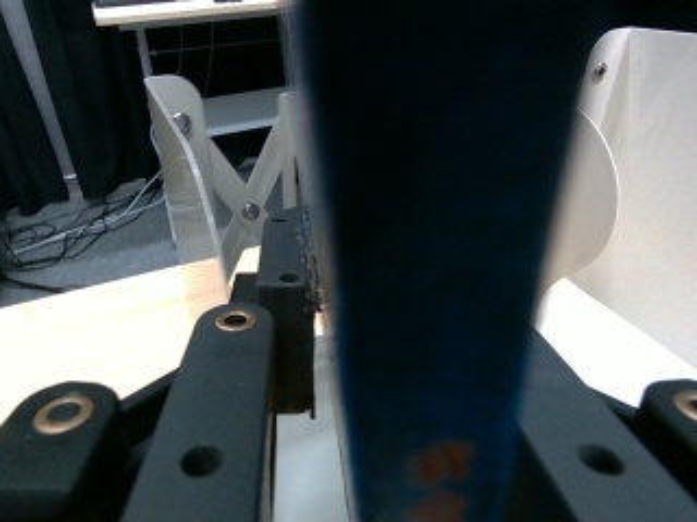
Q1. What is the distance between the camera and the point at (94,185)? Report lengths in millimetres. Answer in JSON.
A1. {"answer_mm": 1737}

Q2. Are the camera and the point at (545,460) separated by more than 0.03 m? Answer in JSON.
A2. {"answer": true}

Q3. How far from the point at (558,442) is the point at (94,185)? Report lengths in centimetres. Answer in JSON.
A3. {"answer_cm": 198.1}

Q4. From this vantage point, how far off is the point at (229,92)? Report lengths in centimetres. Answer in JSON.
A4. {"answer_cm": 187.6}

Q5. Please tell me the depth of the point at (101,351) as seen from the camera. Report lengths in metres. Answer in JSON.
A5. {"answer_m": 0.292}

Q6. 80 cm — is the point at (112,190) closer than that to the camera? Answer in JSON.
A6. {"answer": false}

